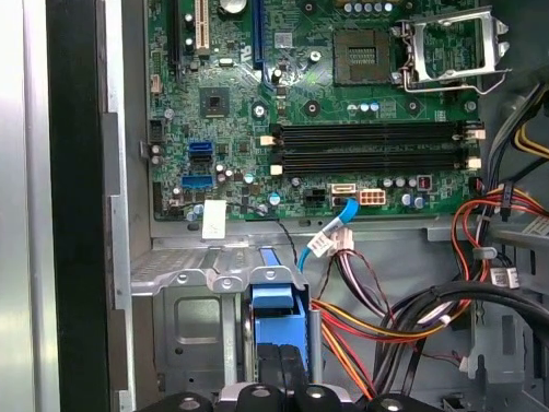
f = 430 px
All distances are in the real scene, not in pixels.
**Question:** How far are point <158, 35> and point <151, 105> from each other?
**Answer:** Approx. 0.052 m.

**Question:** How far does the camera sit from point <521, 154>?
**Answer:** Approx. 0.339 m.

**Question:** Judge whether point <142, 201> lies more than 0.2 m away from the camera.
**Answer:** Yes.

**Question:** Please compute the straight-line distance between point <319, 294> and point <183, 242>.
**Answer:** Approx. 0.110 m.

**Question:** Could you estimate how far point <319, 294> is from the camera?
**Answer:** Approx. 0.330 m.

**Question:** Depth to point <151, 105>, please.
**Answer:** Approx. 0.308 m.

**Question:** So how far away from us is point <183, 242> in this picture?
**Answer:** Approx. 0.321 m.

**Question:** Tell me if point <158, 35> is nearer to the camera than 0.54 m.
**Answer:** Yes.

